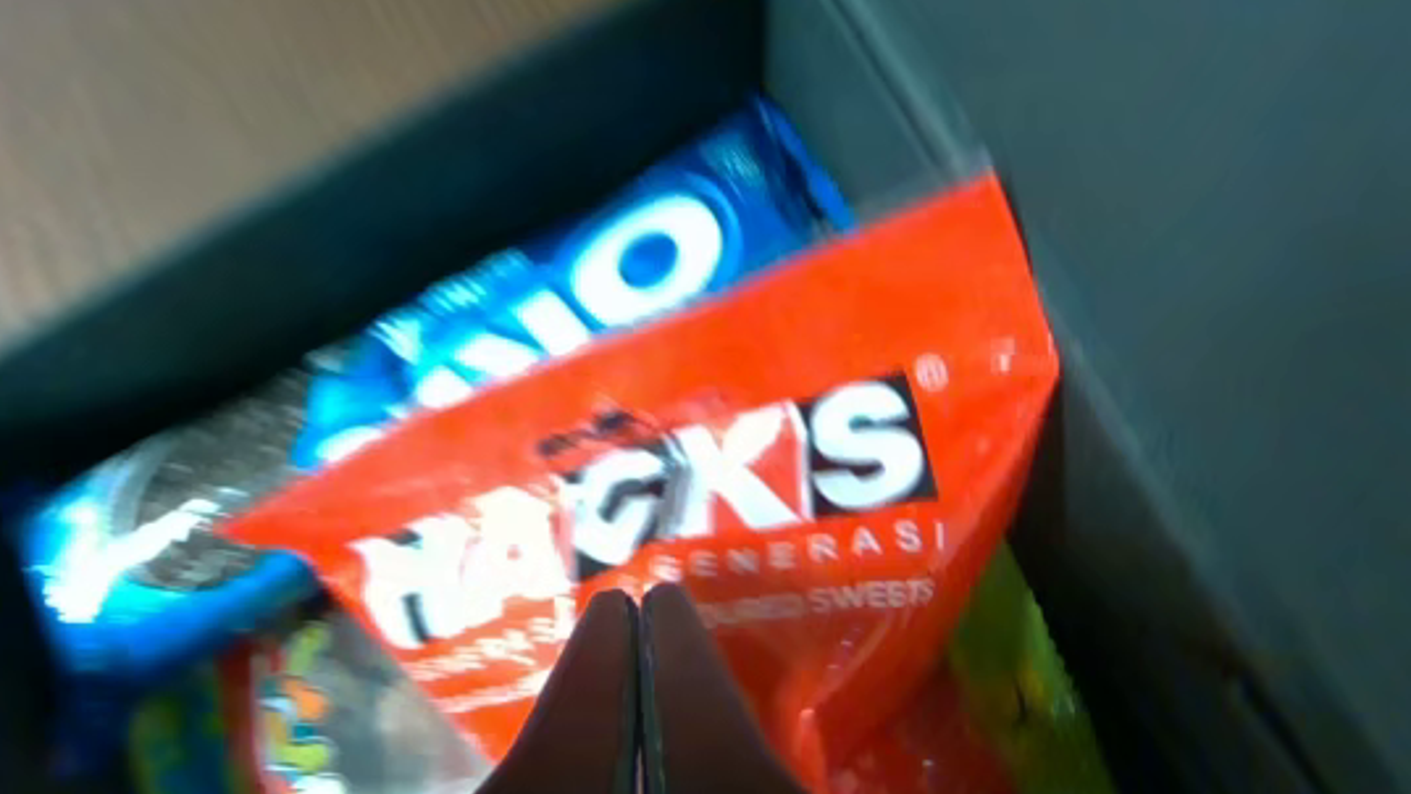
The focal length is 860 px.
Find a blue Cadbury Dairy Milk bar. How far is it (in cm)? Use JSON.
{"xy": [151, 590], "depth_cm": 15.0}
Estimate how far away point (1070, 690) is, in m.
0.084
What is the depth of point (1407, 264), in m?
0.126
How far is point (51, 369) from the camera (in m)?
0.145
